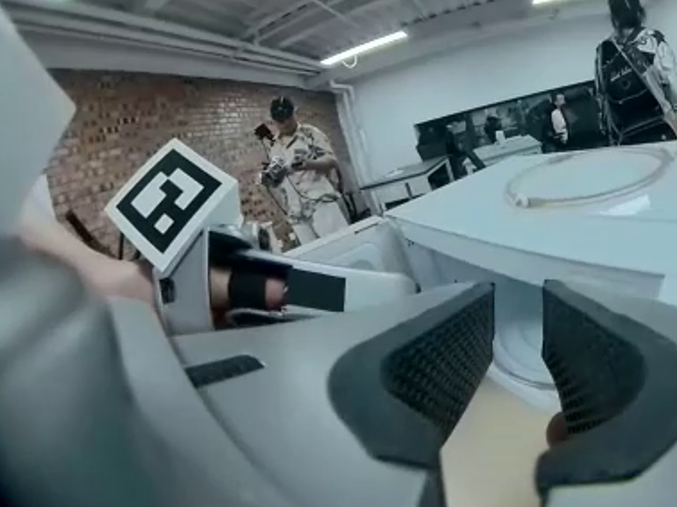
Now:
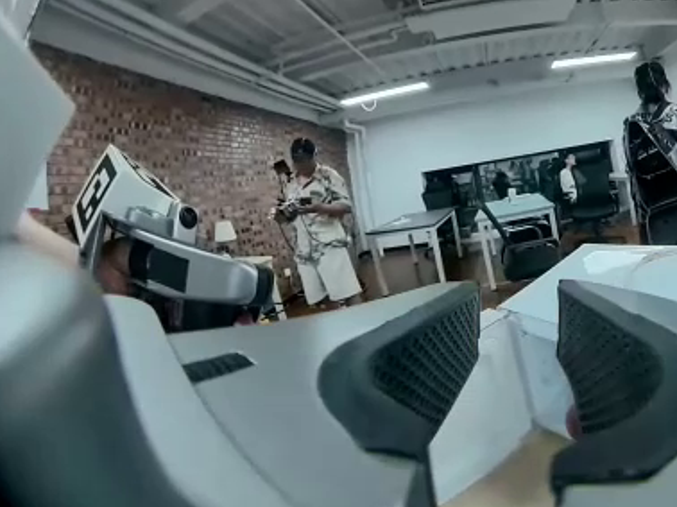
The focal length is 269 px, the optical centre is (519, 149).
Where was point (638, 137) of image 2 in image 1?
[611, 57]
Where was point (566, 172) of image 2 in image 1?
[557, 113]
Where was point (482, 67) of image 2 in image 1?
[463, 10]
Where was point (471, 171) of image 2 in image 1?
[464, 119]
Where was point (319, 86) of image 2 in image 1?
[298, 50]
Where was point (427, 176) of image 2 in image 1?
[419, 128]
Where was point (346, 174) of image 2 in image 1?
[336, 134]
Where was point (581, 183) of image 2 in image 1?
[571, 122]
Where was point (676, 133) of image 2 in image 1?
[650, 56]
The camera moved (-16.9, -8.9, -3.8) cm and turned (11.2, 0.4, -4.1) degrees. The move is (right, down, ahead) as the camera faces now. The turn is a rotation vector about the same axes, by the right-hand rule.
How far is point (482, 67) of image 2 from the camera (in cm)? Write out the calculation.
Match in image 1: (463, 10)
Lens distortion: too large to triangulate
Depth by eye ~ 427.6 cm
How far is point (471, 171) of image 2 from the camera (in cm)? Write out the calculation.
Match in image 1: (464, 119)
Lens distortion: small
With the camera's turn undone = (464, 119) rotated by (-11.2, -0.4, 4.1) degrees = (463, 168)
Disparity in x = 463 - 471 = -8 px, too small to triangulate
Depth by eye ~ 451.5 cm
